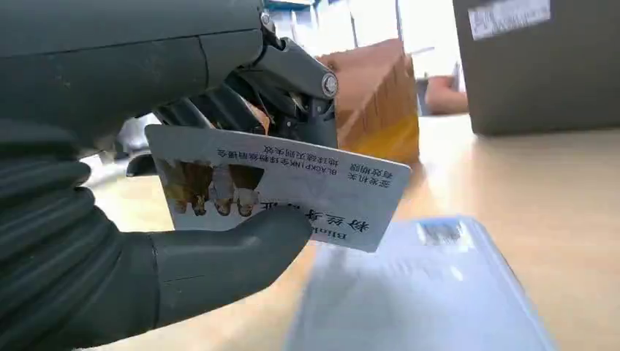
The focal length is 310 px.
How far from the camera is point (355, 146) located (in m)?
0.247

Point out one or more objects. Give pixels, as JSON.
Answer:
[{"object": "card", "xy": [274, 187]}]
